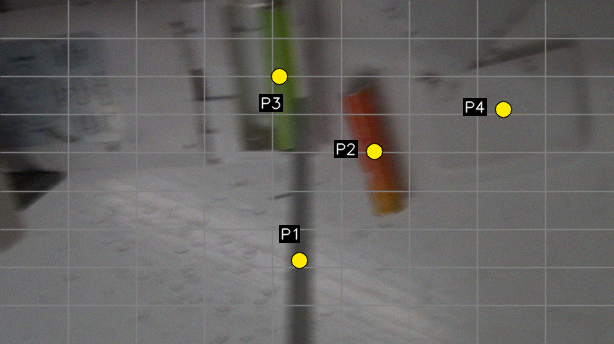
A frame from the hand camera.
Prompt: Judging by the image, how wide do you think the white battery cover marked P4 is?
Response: About 3 cm.

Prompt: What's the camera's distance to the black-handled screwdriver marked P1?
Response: About 13 cm.

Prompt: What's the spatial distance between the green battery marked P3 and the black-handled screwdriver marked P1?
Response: About 7 cm.

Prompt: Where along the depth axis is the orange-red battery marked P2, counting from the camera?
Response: About 18 cm.

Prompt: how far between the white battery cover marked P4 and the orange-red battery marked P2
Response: About 4 cm.

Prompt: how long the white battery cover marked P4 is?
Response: About 5 cm.

